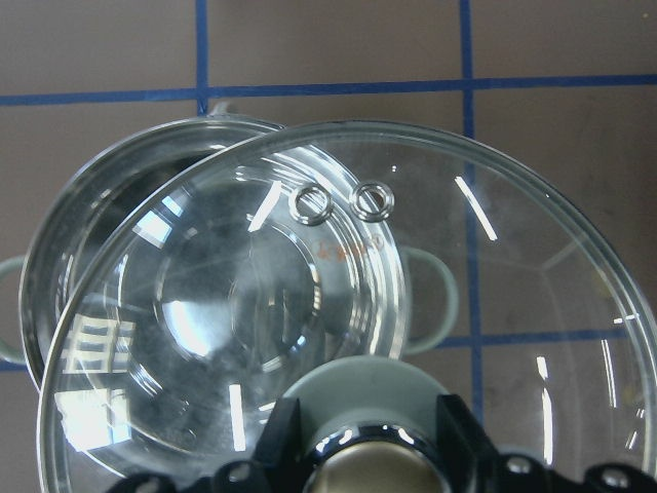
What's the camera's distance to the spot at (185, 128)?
Maybe 324 millimeters.
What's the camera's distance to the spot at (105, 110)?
Maybe 418 millimeters.
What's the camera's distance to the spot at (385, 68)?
Maybe 426 millimeters.
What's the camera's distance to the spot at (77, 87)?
Maybe 418 millimeters.
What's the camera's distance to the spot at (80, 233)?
Maybe 312 millimeters.
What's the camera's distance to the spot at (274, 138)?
Maybe 205 millimeters.
